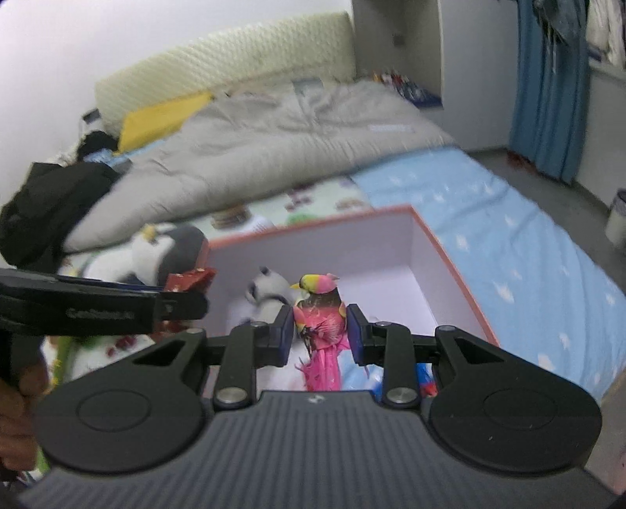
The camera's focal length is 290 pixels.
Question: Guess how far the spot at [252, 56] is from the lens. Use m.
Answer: roughly 1.549 m

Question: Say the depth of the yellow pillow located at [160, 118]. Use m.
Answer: roughly 1.479 m

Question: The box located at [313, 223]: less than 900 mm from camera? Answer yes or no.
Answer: yes

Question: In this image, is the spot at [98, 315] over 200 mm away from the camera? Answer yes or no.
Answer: no

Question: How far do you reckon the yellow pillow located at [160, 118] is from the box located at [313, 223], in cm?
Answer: roughly 161.5 cm

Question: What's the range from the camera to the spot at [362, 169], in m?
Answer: roughly 0.747 m

